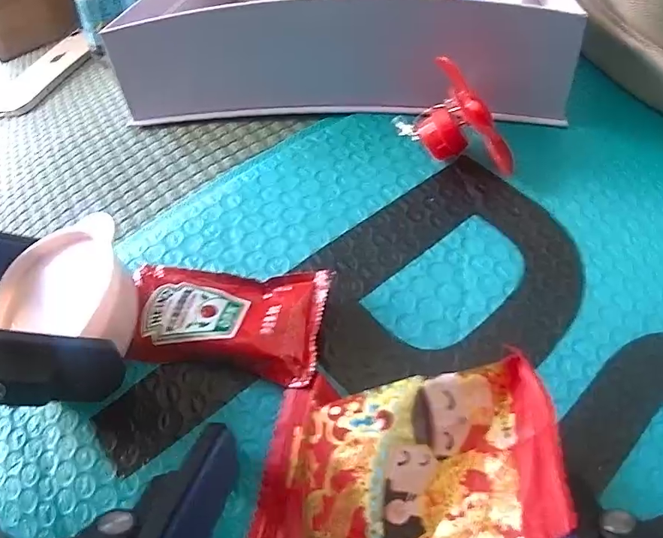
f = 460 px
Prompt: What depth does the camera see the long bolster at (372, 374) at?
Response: no long bolster in view

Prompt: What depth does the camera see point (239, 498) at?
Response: roughly 11.0 centimetres

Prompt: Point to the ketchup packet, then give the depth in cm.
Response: (227, 322), 13.5 centimetres

